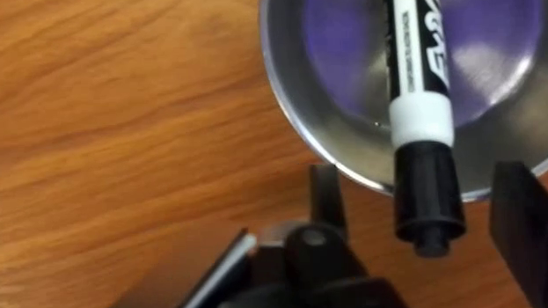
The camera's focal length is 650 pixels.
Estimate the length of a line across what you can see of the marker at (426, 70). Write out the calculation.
Actual span ≈ 1.6 cm
Edges: (389, 73), (447, 69)
Span in the image = √((447 - 389)² + (73 - 69)²) = 58 px
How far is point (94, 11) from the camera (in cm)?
24.8
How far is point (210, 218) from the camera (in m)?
0.26
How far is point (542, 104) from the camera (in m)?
0.20
